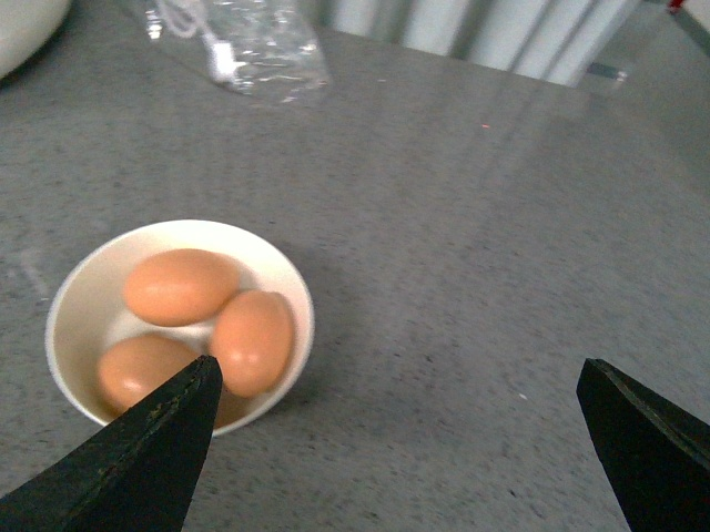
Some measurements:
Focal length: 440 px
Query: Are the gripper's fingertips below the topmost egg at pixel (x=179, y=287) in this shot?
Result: Yes
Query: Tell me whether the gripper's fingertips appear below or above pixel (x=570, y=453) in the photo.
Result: Above
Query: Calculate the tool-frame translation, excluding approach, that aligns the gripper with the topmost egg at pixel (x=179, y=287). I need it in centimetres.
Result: Left: 9.8 centimetres and down: 5.0 centimetres
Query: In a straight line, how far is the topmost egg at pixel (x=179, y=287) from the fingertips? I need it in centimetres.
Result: 15.8 centimetres
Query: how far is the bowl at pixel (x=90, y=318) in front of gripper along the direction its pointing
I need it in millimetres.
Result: 98 millimetres
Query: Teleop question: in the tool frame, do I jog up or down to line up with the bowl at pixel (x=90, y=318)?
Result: Down
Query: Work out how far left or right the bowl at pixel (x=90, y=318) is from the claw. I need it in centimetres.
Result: Left: 13.8 centimetres
